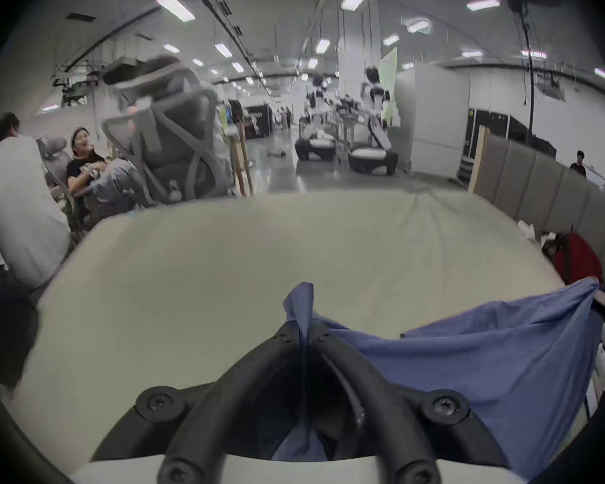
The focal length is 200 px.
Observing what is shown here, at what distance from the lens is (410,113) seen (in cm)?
232.3

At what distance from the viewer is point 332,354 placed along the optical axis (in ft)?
0.258

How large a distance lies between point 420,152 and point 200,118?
3004mm

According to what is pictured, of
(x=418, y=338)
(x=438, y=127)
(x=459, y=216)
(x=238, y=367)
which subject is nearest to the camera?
(x=238, y=367)

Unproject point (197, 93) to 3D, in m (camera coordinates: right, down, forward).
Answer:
(-0.368, -0.518, 0.507)

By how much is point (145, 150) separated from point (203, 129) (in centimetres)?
25.4

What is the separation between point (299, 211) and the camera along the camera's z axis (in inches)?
24.67

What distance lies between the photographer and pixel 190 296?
1.140ft

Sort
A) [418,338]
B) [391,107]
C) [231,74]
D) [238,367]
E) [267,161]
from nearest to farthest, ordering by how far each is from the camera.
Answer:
[238,367] < [418,338] < [391,107] < [267,161] < [231,74]

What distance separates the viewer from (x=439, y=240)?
0.481 meters

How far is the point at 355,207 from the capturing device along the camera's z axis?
25.56 inches

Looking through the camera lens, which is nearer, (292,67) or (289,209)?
(289,209)

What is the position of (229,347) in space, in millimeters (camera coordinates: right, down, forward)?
(-111, 162, 267)

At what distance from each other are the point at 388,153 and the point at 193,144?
2.573 metres

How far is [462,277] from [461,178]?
11.854 ft

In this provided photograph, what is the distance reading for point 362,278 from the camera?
384 mm

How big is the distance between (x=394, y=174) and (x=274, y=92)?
5.427 metres

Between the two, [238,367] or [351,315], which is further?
[351,315]

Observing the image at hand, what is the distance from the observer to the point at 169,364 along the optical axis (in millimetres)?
228

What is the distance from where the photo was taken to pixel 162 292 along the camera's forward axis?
13.75 inches

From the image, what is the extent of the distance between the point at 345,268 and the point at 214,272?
282 mm

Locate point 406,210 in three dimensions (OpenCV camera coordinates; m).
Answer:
(0.361, -0.107, 0.631)
